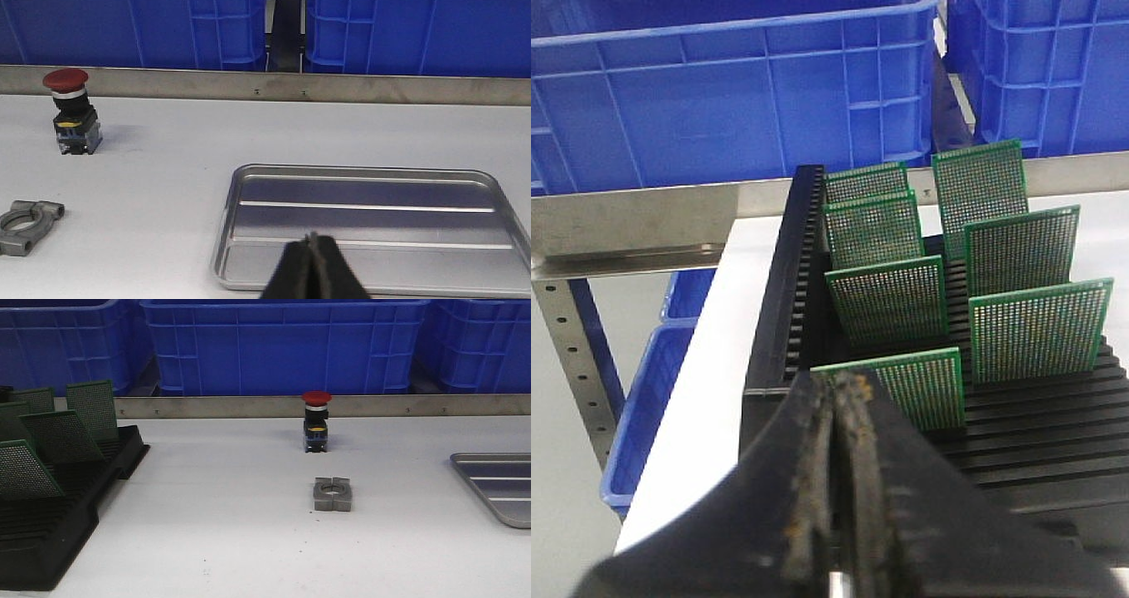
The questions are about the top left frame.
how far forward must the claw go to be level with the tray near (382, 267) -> 7.6 inches
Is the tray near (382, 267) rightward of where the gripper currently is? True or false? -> true
